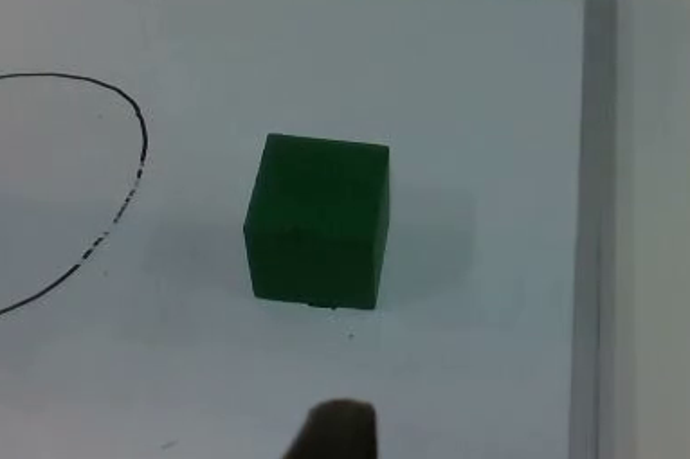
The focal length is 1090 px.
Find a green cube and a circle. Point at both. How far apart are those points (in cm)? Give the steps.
Green cube: pixel (317, 222), depth ≈ 41.1 cm
Circle: pixel (4, 197), depth ≈ 48.0 cm
Difference across the image ≈ 14.3 cm
Depth difference = 48.0 - 41.1 = 6.9 cm
Total distance = sqrt(difference across the image^2 + depth difference^2) = sqrt(14.3^2 + 6.9^2) = 15.9 cm
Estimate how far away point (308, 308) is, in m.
0.443
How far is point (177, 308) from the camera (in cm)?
44.4
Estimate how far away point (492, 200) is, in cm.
48.2
